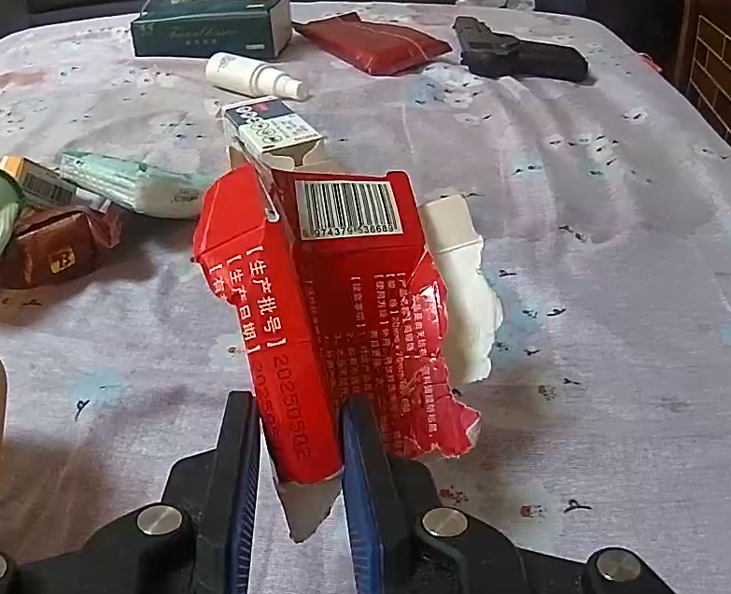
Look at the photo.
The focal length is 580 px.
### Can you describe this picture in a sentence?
A gripper holds a torn packaging box with Chinese writing and a barcode above a pale floral cloth, with a bottle, packets, boxes and a black pistol-shaped object lying around it.

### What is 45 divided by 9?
45 divided by 9 is 5.

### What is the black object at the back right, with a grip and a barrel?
A pistol or toy gun

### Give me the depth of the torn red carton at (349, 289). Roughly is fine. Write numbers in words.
thirteen centimetres

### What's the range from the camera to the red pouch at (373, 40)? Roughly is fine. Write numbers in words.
forty-eight centimetres

